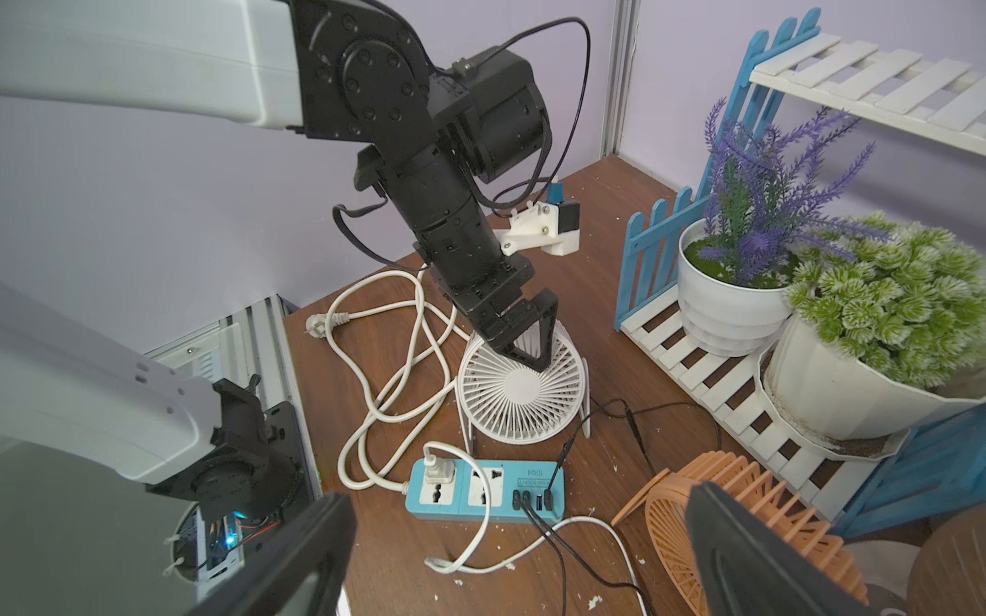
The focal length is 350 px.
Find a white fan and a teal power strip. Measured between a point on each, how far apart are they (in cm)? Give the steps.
White fan: at (518, 405), depth ≈ 34.9 cm
Teal power strip: at (453, 501), depth ≈ 34.2 cm
Offset in the image plane ≈ 10.8 cm
Depth offset = 34.9 - 34.2 = 0.7 cm
Total distance = √(offset in the image plane² + depth offset²) = √(10.8² + 0.7²) = 10.8 cm
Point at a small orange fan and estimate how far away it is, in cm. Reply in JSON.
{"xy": [717, 467], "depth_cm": 27.0}
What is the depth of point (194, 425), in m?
0.276
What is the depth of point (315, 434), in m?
0.439
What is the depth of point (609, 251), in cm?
57.3
